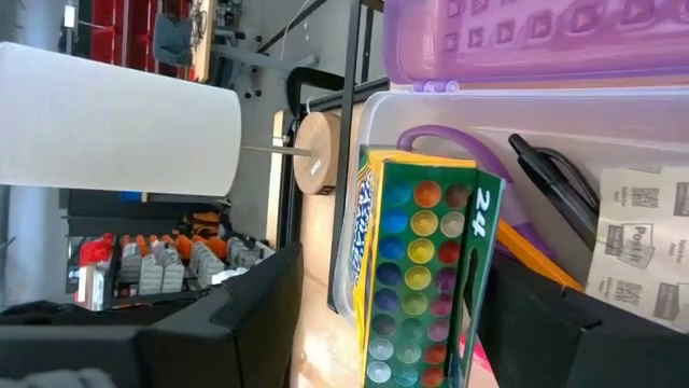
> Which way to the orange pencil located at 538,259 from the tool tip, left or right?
right
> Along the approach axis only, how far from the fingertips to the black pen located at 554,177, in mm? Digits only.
29
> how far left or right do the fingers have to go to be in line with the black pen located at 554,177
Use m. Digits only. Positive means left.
-0.069
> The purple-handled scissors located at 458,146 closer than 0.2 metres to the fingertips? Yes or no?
yes
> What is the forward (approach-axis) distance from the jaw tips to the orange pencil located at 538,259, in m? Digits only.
0.015
